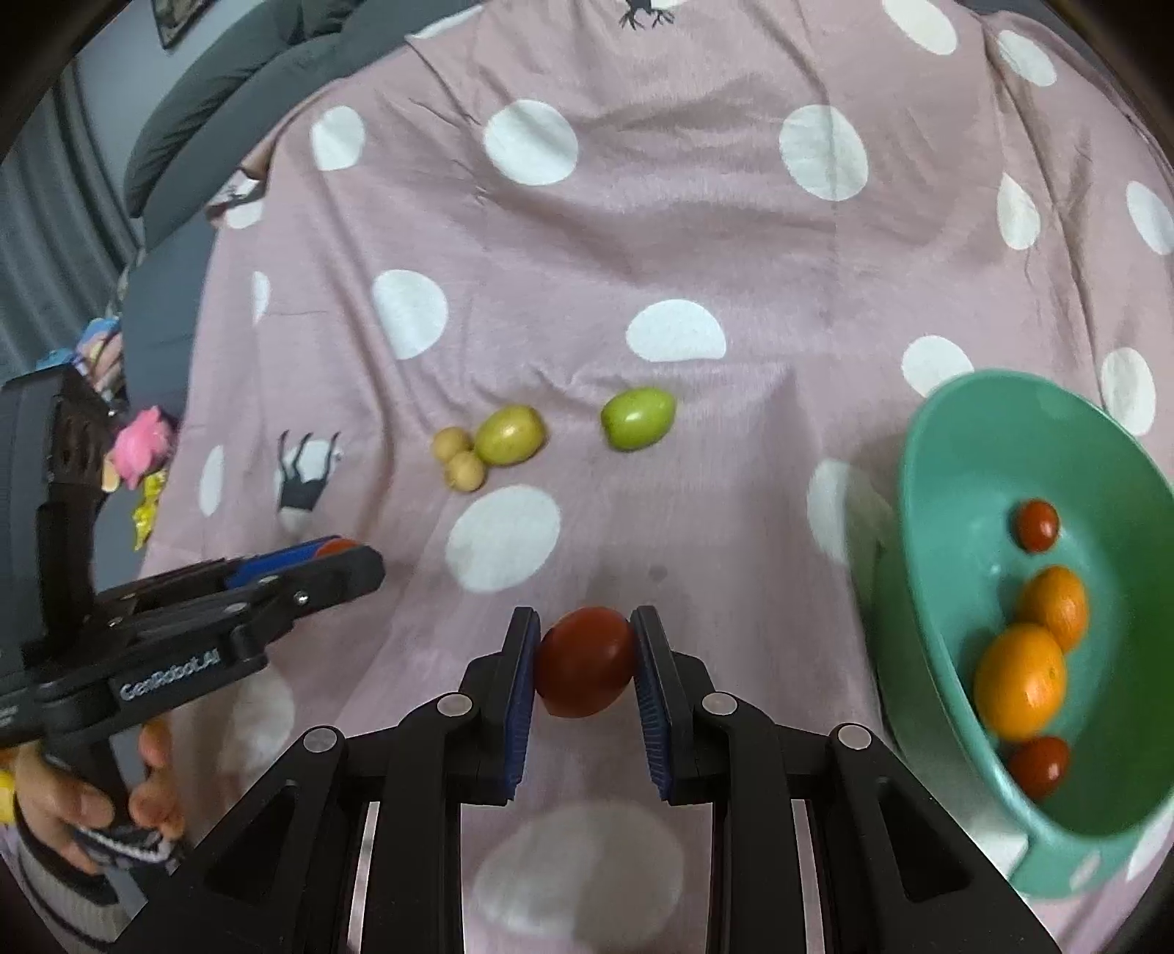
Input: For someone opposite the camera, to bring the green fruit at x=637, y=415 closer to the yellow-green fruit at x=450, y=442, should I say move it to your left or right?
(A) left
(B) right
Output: (B)
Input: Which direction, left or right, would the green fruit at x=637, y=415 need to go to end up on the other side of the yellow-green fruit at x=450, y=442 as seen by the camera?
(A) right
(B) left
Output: (B)
